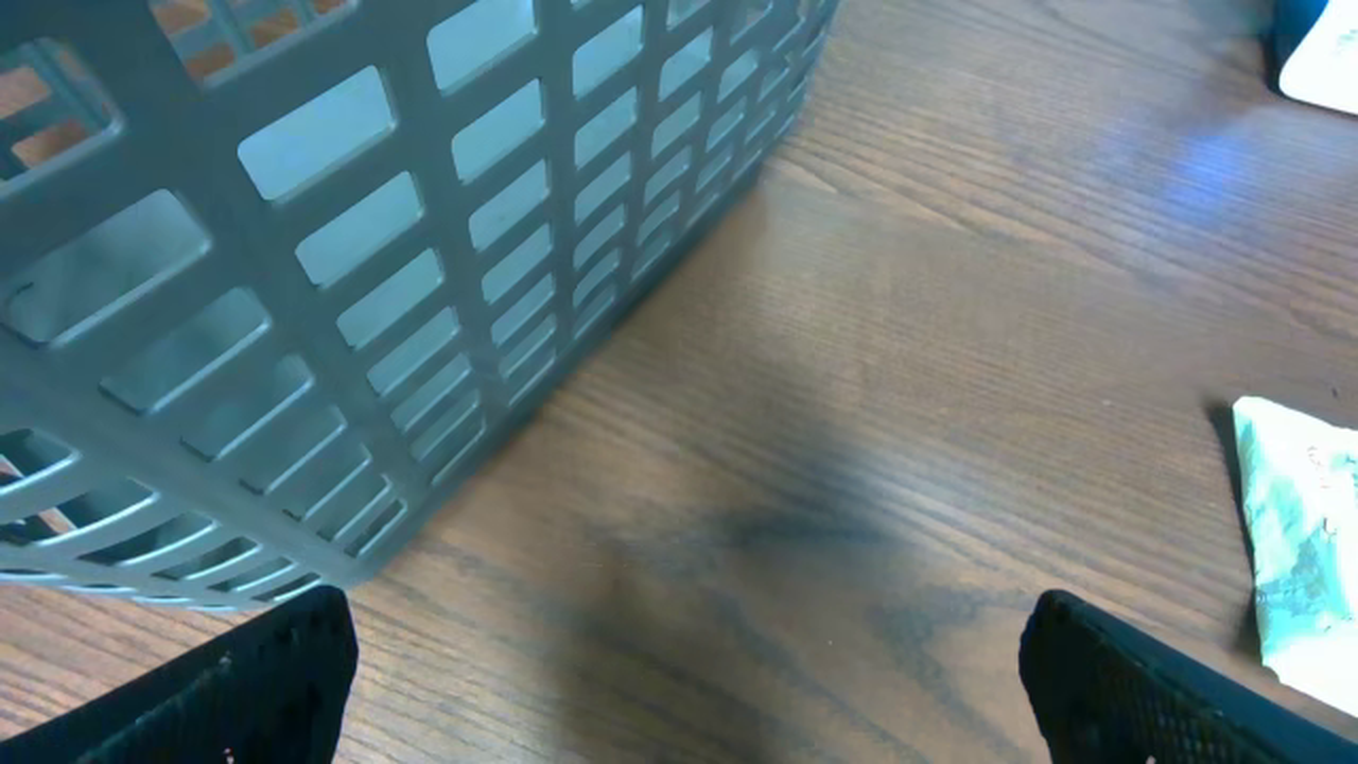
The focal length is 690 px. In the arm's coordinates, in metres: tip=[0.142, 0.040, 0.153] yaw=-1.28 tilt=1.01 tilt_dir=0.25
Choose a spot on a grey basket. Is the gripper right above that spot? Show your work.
Grey basket: pixel (351, 202)
Where the gripper would land: (648, 731)
Offset right in the image: about -0.061 m
Offset up in the image: about 0.072 m
Image right, in the arm's axes = (cos(yaw), sin(yaw)) = (cos(-1.28), sin(-1.28)) = (0.287, -0.958)
Image up, in the arm's axes = (-sin(yaw), cos(yaw)) = (0.958, 0.287)
Move = offset right * image right + offset up * image up = -0.061 * (0.287, -0.958) + 0.072 * (0.958, 0.287) = (0.051, 0.079) m
Goal = tip + move = (0.142, 0.040) + (0.051, 0.079) = (0.193, 0.119) m
Length of the move = sqrt(0.051^2 + 0.079^2) = 0.094 m
Lined up (within 0.02 m)? 0.094 >= 0.02, so no
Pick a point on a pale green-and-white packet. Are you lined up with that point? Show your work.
Pale green-and-white packet: pixel (1299, 453)
Where the gripper would land: (648, 731)
Offset right in the image: about 0.264 m
Offset up in the image: about 0.103 m
Image right, in the arm's axes = (cos(yaw), sin(yaw)) = (cos(-1.28), sin(-1.28)) = (0.287, -0.958)
Image up, in the arm's axes = (-sin(yaw), cos(yaw)) = (0.958, 0.287)
Move = offset right * image right + offset up * image up = 0.264 * (0.287, -0.958) + 0.103 * (0.958, 0.287) = (0.174, -0.223) m
Goal = tip + move = (0.142, 0.040) + (0.174, -0.223) = (0.316, -0.183) m
Length of the move = sqrt(0.174^2 + (-0.223)^2) = 0.283 m
Lined up (within 0.02 m)? 0.283 >= 0.02, so no
